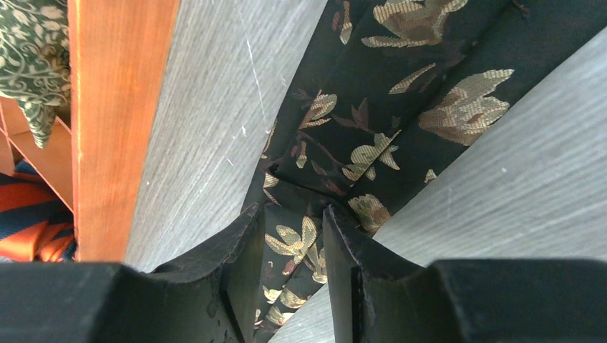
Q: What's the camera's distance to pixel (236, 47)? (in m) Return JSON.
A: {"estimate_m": 0.146}
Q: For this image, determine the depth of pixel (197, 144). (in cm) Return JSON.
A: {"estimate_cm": 19.2}
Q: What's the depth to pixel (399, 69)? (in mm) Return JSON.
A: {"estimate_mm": 103}
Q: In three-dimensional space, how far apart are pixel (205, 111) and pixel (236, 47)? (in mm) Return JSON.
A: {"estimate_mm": 45}
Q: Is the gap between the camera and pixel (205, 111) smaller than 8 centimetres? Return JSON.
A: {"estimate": false}
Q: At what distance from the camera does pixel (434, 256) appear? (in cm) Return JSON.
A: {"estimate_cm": 13.5}
